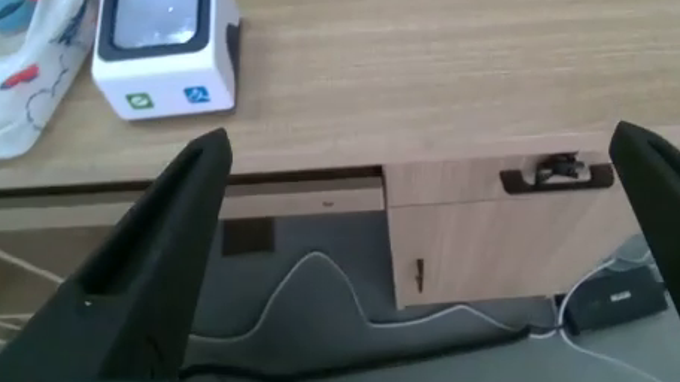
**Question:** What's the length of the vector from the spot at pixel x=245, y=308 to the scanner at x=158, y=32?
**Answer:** Around 30.2 in, point to point.

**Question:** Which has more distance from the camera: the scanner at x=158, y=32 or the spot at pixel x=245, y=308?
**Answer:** The spot at pixel x=245, y=308 is more distant.

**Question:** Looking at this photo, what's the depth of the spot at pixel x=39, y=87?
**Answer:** The spot at pixel x=39, y=87 sits about 15.9 in away.

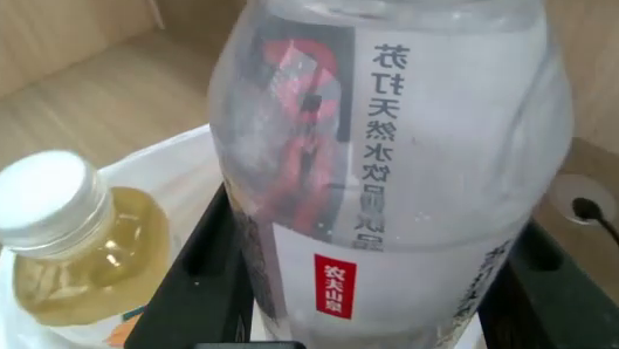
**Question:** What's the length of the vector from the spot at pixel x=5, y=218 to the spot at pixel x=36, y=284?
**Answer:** Around 1.6 in, point to point.

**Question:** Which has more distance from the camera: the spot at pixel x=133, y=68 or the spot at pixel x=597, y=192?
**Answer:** The spot at pixel x=133, y=68 is more distant.

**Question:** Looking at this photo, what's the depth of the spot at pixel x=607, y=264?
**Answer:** The spot at pixel x=607, y=264 sits about 11.3 in away.

